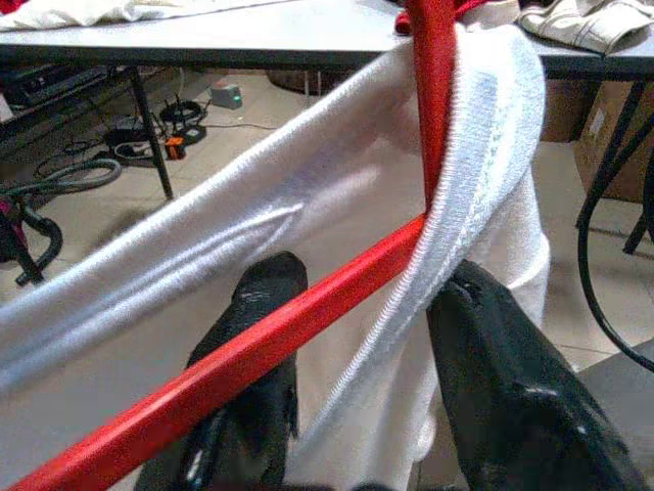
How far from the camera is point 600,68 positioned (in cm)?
45.4

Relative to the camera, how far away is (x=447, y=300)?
76mm

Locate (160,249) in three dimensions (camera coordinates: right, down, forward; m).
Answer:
(-0.033, 0.001, 0.079)

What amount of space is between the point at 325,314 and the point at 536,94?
59 millimetres

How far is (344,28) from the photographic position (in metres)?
0.599

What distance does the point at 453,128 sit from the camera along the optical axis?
0.070m

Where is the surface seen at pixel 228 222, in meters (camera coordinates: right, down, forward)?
(-0.021, -0.005, 0.083)

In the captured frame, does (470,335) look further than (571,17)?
No

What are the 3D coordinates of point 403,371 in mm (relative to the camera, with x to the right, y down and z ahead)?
(20, 36, 117)

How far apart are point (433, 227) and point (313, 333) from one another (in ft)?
0.088

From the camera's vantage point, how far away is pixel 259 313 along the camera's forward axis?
0.225ft

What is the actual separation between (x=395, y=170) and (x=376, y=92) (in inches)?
0.72

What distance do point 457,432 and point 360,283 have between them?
0.033 m

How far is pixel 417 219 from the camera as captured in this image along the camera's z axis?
0.074 metres

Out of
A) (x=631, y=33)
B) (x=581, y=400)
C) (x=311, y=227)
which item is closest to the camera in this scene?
(x=581, y=400)

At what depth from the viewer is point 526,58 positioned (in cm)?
8.1

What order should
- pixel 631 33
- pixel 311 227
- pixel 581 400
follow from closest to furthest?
pixel 581 400, pixel 311 227, pixel 631 33

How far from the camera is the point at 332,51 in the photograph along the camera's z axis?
519mm

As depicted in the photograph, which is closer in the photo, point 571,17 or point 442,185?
point 442,185

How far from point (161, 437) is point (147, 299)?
0.033m

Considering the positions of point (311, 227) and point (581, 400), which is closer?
point (581, 400)

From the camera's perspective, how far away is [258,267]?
83mm
